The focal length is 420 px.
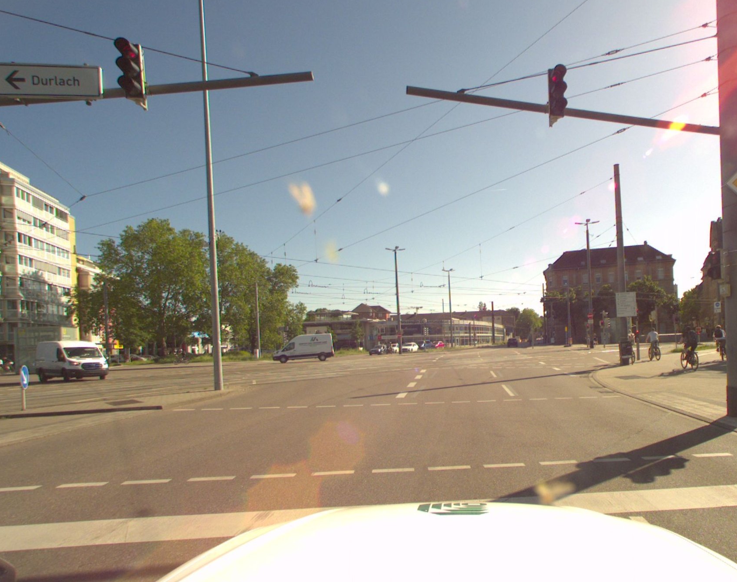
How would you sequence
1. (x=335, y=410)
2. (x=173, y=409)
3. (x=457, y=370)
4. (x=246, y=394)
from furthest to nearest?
(x=457, y=370) → (x=246, y=394) → (x=173, y=409) → (x=335, y=410)

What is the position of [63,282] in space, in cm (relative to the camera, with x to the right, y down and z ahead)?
(-4199, -58, 6983)

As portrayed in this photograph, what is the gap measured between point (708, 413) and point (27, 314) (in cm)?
7223

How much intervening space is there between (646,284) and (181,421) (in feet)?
257

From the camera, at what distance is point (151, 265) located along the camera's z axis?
200ft

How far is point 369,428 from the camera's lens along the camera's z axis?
7.56m

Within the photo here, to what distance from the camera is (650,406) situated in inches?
330

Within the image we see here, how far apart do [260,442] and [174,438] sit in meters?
1.65

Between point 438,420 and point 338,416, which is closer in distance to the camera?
point 438,420

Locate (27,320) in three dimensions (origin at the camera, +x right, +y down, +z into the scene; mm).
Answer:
(-40937, 4091, 60952)

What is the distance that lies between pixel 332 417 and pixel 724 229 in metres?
8.64

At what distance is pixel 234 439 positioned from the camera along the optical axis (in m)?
7.36

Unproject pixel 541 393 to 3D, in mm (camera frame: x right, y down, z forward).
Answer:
(5131, 2937, 11572)

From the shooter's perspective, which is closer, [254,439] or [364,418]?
[254,439]

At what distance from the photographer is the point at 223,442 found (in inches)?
283

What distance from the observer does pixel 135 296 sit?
61942mm

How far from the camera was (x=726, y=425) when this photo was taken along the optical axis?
6091 millimetres

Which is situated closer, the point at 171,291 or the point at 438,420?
the point at 438,420

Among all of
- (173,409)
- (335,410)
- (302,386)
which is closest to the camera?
(335,410)

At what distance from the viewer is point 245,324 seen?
69155 mm

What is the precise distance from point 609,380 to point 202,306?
60912 mm

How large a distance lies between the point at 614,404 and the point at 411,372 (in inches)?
481

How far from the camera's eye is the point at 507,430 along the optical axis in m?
6.72
